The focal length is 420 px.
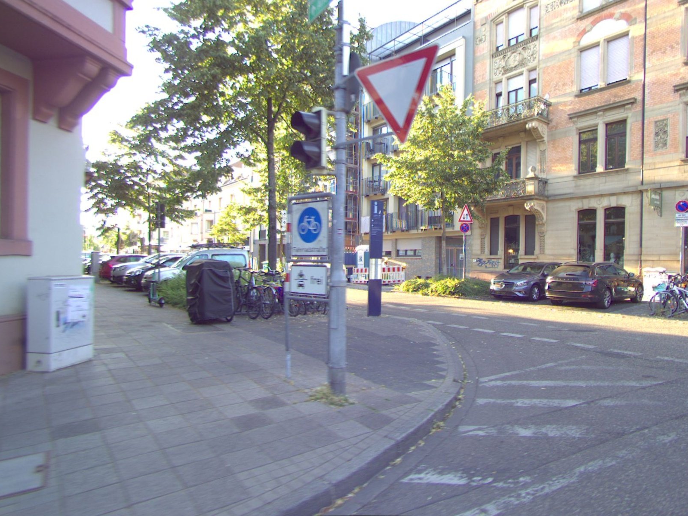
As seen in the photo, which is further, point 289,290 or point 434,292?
point 434,292

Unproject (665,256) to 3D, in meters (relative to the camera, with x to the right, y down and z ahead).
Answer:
(13.26, -0.04, 16.82)

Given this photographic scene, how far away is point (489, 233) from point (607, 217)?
6.32m

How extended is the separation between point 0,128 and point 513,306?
1299 centimetres

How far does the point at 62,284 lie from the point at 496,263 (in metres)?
21.8

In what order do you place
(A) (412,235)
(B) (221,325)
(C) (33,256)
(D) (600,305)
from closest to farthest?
(C) (33,256) < (B) (221,325) < (D) (600,305) < (A) (412,235)

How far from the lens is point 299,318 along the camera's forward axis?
9550 mm

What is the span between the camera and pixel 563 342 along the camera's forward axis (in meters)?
7.62

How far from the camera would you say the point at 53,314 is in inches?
196

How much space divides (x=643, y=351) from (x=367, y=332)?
15.4 feet

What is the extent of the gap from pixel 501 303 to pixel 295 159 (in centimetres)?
1213

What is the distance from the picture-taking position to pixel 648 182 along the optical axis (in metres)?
17.3

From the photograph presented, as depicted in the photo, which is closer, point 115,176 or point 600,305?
point 600,305

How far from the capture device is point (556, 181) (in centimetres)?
2069

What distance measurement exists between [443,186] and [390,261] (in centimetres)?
1303

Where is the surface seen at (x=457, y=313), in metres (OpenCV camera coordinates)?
(3.16, 1.47, 11.60)

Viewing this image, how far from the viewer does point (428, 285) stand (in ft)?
60.1

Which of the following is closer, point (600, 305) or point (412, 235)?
point (600, 305)

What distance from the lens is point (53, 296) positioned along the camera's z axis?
4.99m

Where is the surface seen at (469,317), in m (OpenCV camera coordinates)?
(3.23, 1.47, 10.75)

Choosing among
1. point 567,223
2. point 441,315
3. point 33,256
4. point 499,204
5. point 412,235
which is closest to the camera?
point 33,256

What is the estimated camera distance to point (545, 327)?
9.26 meters

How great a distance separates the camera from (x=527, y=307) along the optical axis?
13317 mm
